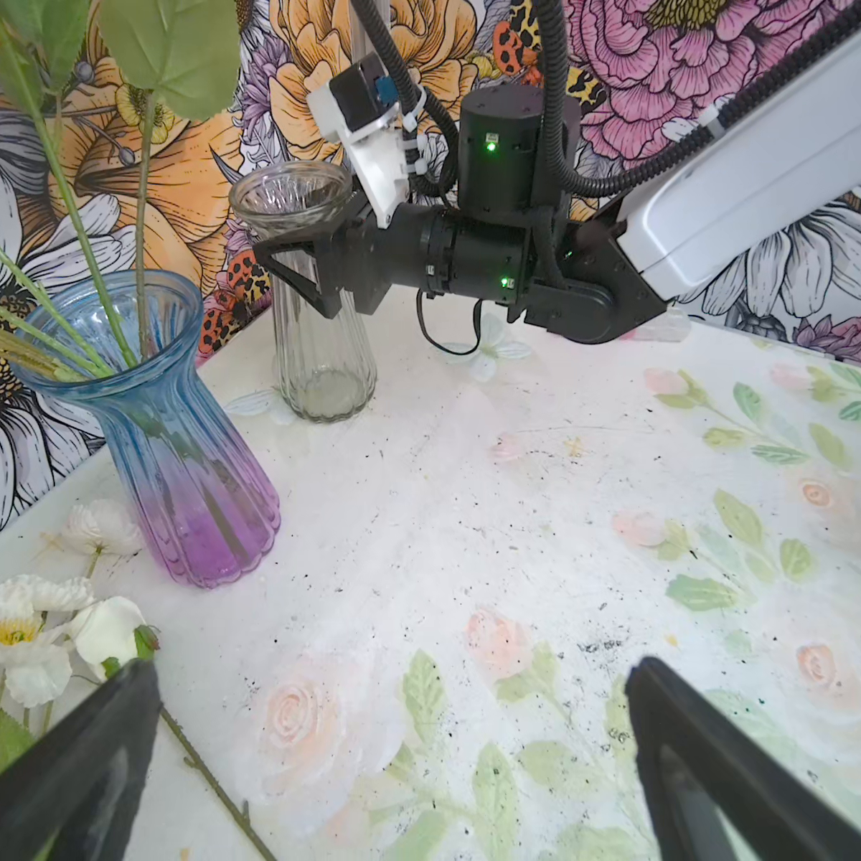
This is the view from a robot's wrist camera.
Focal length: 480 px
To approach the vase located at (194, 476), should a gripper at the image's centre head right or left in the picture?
left
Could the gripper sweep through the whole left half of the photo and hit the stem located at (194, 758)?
yes
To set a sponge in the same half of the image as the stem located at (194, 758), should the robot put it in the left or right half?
left
